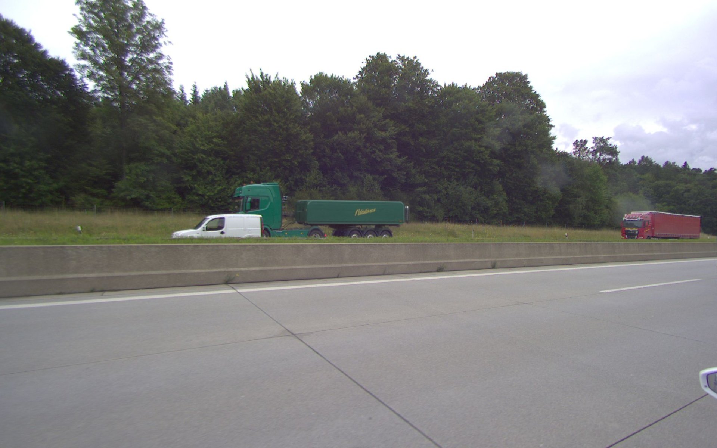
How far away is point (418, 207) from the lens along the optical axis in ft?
180

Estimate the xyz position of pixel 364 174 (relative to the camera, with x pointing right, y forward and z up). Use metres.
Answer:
(0.39, 50.10, 6.90)

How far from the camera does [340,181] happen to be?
5002 centimetres

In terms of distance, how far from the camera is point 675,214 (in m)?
51.1

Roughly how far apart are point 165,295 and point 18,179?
3922 centimetres

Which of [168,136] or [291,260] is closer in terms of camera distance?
[291,260]

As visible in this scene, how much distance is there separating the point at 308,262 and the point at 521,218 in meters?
61.3

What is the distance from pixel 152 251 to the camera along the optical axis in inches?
341

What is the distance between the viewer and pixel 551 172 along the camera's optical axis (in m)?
65.5

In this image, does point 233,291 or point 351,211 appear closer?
point 233,291

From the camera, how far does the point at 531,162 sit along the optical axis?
62.0 m

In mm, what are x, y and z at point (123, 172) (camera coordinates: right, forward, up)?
(-26828, 41472, 5914)

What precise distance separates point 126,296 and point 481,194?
56.3m

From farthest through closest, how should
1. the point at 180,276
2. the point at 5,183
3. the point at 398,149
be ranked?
1. the point at 398,149
2. the point at 5,183
3. the point at 180,276

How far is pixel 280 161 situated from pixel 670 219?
180 ft

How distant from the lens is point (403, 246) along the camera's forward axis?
40.8 ft

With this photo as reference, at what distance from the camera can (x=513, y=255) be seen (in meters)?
15.3

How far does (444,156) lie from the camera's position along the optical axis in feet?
194

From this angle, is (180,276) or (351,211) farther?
(351,211)

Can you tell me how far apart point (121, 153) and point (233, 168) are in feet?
38.9

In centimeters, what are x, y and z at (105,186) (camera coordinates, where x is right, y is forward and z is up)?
(-3076, 4427, 466)

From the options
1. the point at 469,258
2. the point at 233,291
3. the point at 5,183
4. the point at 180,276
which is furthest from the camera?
the point at 5,183

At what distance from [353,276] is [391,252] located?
222 cm
